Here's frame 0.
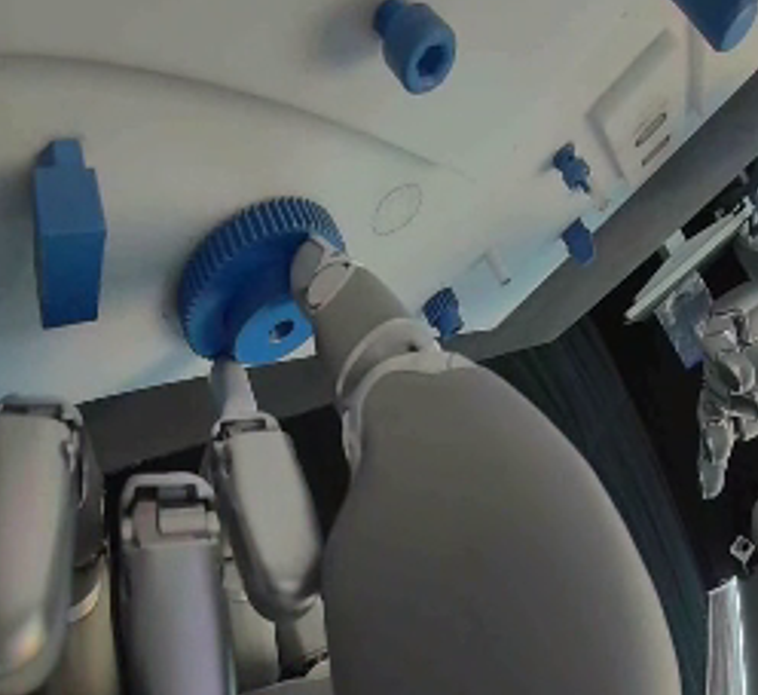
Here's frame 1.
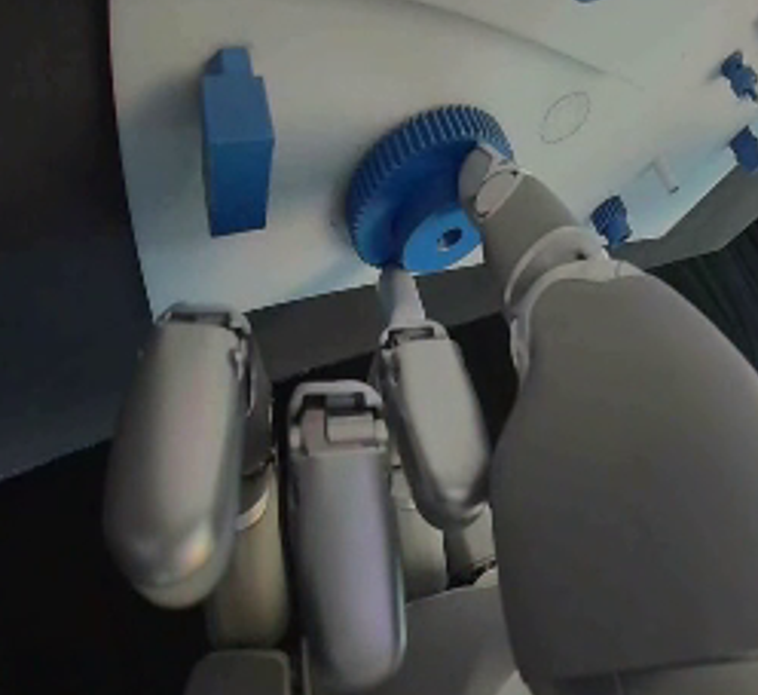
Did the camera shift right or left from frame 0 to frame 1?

Left.

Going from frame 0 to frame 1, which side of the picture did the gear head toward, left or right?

Right.

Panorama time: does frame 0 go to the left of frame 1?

No.

